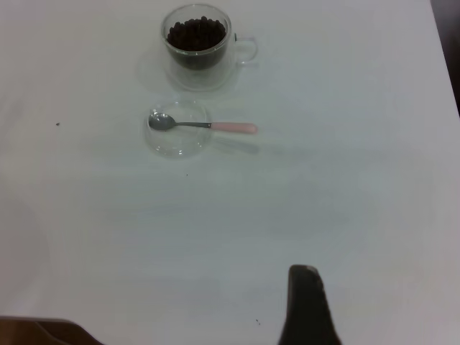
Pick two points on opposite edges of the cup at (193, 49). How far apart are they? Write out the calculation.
Physical size ≈ 10.9 cm
Edge pixels: (167, 72), (230, 20)
Size in the image = √((230 − 167)² + (72 − 20)²) = 82 px
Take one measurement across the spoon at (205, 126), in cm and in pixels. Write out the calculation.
Physical size ≈ 13.3 cm
Edge pixels: (148, 119), (254, 133)
Size in the image = √((254 − 148)² + (133 − 119)²) = 107 px
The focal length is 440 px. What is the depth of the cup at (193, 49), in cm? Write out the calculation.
Depth = focal length × physical size / size in the image = 440 × 10.9 / 82 = 58.5 cm
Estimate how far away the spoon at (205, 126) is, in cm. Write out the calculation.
Depth = focal length × physical size / size in the image = 440 × 13.3 / 107 = 54.7 cm
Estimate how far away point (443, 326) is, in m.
0.430
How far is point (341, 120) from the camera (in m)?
0.542
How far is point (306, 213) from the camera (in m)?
0.486
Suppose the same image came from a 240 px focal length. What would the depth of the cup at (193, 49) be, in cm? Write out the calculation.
Depth = focal length × physical size / size in the image = 240 × 10.9 / 82 = 31.9 cm
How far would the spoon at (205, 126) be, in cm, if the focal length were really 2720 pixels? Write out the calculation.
Depth = focal length × physical size / size in the image = 2720 × 13.3 / 107 = 338.1 cm
